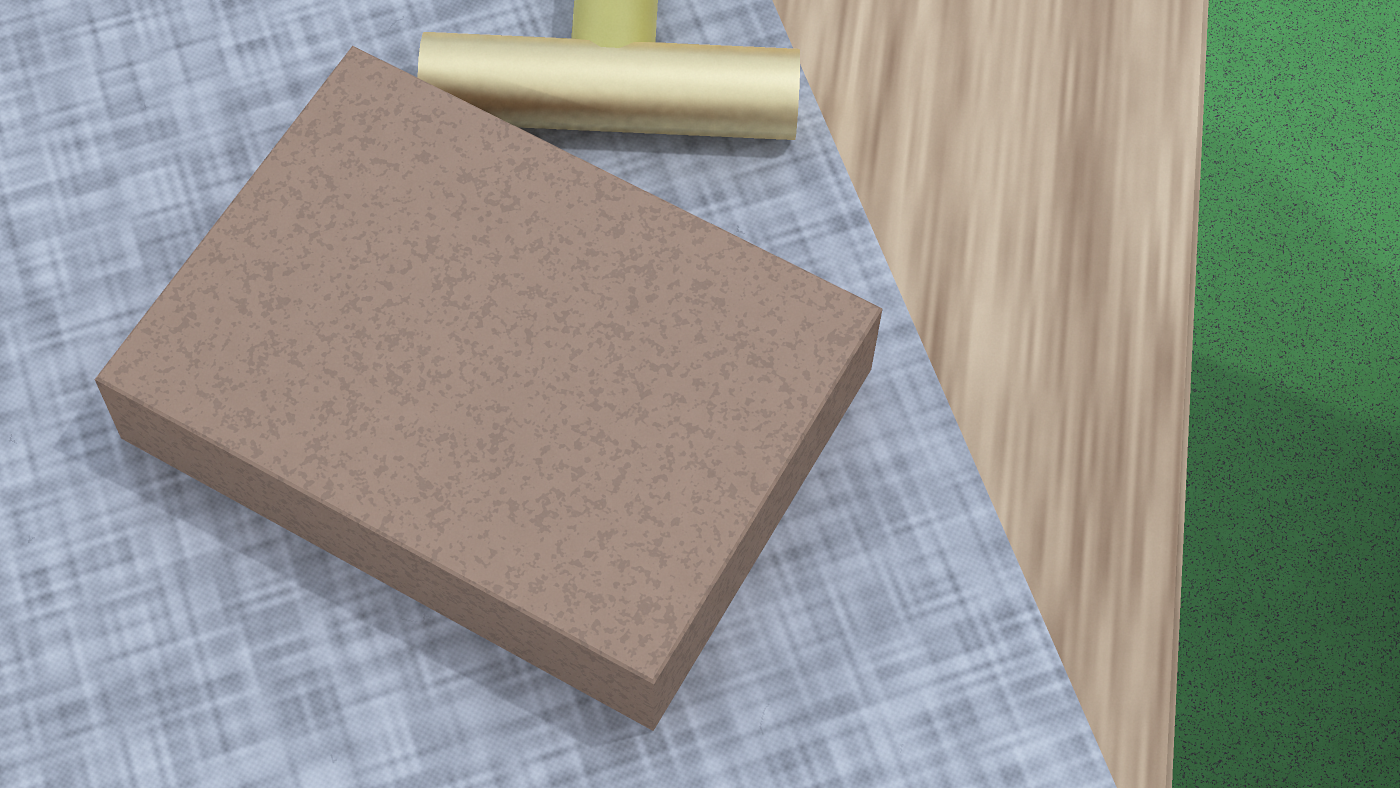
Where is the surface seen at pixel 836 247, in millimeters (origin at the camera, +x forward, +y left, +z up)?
(689, -40, 43)

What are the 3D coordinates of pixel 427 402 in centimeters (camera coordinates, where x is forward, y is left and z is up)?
(62.2, 7.1, -0.2)

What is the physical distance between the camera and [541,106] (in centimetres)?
68.6

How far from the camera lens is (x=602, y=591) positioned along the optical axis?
0.599 m

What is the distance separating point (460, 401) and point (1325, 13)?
1256mm

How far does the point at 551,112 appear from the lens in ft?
2.257

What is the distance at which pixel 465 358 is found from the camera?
62.8cm

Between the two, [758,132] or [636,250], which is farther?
[758,132]

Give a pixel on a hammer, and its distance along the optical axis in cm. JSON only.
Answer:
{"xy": [619, 78], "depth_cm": 68.4}

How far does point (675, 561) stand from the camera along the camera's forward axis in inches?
23.74

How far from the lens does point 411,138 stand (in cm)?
65.9

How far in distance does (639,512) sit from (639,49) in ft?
0.500

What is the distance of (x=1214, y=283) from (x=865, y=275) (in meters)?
0.990

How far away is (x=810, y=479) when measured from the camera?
65.5cm

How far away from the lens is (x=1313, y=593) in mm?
1524

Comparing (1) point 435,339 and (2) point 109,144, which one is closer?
(1) point 435,339
